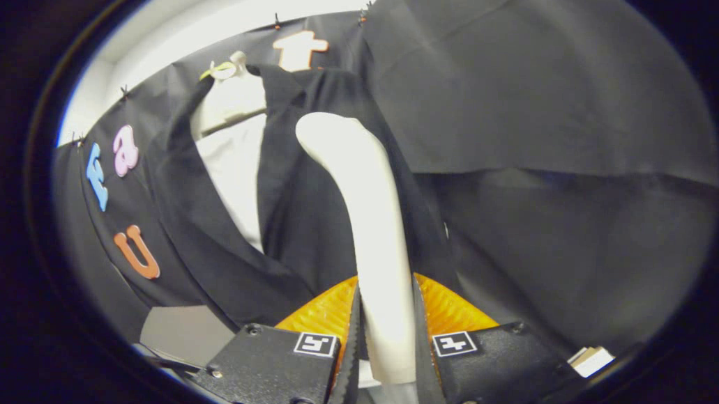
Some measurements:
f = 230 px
Query: What's the depth to the white garment steamer at column 364, row 212? Use mm.
Result: 127
Query: What's the depth to the black jacket at column 301, row 212? Use mm.
Result: 289
Query: What's the depth to pixel column 379, row 84? Use mm.
Result: 707
